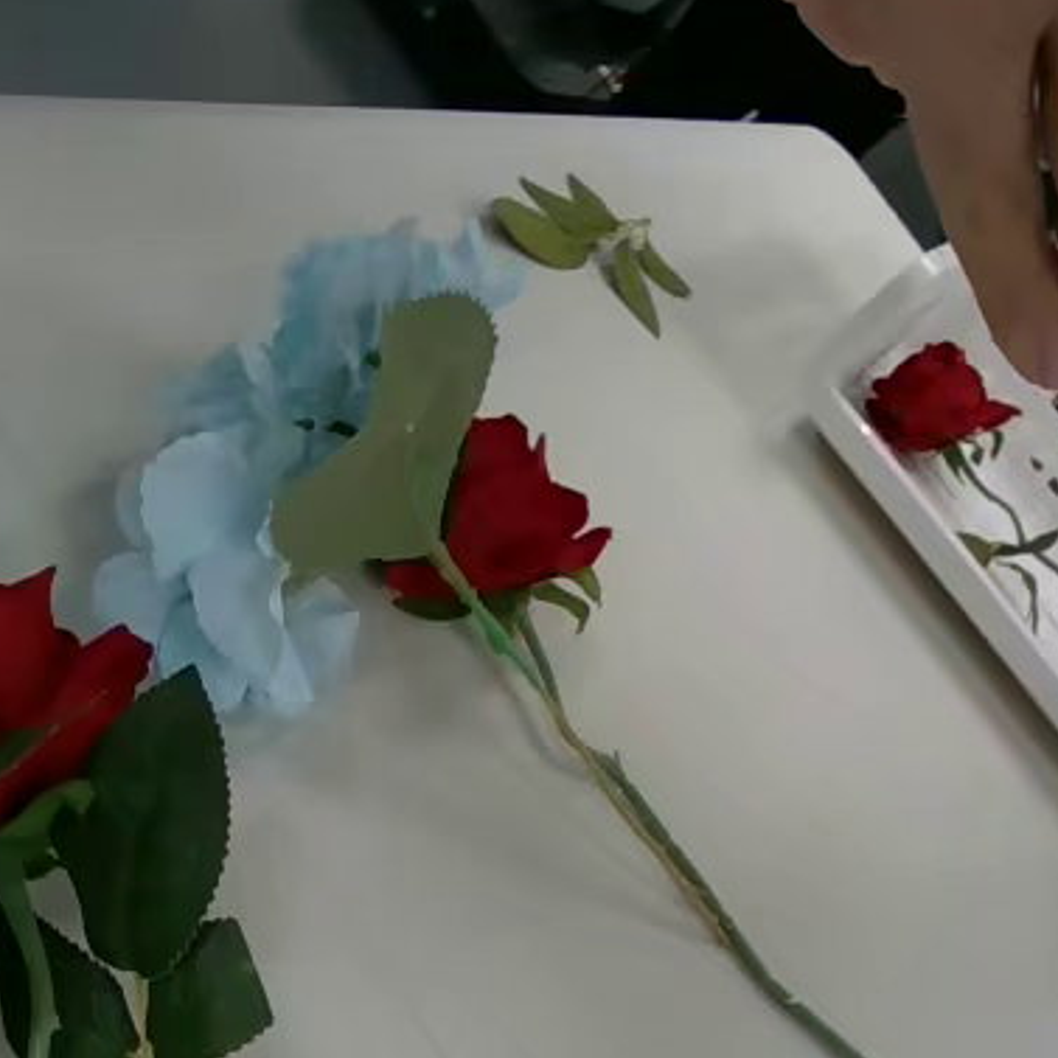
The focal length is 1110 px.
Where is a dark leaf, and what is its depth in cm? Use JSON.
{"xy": [152, 840], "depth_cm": 26.1}
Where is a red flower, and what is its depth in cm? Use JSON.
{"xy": [935, 397], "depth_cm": 70.0}
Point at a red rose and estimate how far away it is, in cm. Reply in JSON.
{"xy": [503, 517], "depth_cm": 39.0}
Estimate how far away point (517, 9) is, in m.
2.108
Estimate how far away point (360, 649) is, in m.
0.396
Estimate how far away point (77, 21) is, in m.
1.661
